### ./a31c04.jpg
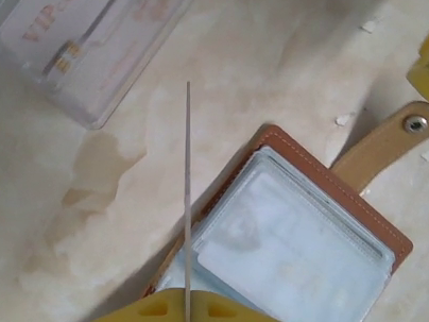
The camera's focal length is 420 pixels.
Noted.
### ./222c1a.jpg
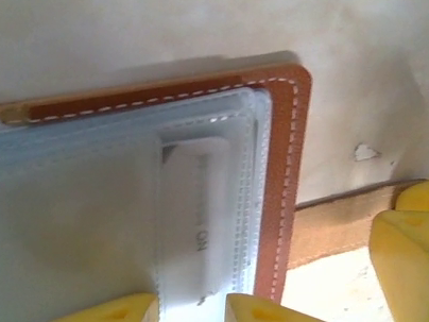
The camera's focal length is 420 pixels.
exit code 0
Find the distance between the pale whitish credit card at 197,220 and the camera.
9.0 centimetres.

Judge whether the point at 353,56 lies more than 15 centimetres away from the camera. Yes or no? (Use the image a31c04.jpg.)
Yes.

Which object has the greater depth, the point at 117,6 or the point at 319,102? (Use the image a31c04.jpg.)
The point at 319,102.

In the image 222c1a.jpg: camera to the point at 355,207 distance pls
12.7 centimetres.

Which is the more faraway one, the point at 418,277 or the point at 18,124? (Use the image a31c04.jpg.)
The point at 418,277.

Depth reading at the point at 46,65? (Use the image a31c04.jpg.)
16.0 centimetres.

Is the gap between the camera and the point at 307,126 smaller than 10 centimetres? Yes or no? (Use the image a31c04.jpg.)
No.

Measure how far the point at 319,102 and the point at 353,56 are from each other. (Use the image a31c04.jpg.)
3.1 centimetres.

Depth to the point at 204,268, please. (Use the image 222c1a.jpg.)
9.7 centimetres.

